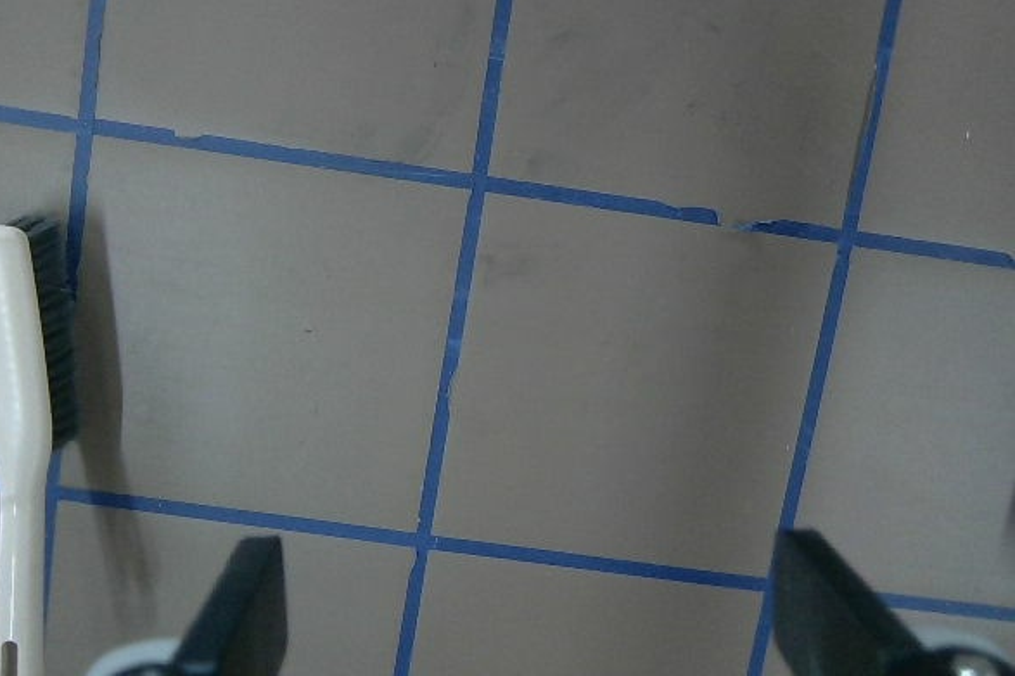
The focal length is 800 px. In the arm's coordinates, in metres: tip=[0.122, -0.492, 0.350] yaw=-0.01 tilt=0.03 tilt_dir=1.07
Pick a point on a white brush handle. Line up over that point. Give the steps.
White brush handle: pixel (6, 329)
Going straight down, the gripper lands at: (479, 316)
Error right in the image ≈ -0.266 m
Error up in the image ≈ 0.006 m
Image right, in the arm's axes = (cos(yaw), sin(yaw)) = (cos(-0.01), sin(-0.01)) = (1.000, -0.010)
Image up, in the arm's axes = (-sin(yaw), cos(yaw)) = (0.010, 1.000)
Move = error right × image right + error up × image up = -0.266 × (1.000, -0.010) + 0.006 × (0.010, 1.000) = (-0.266, 0.009) m
Goal = tip + move = (0.122, -0.492) + (-0.266, 0.009) = (-0.144, -0.483) m
Distance to move = √((-0.266)² + 0.009²) = 0.266 m
Lined up before moving (within 0.02 m)? 0.266 ≥ 0.02, so no
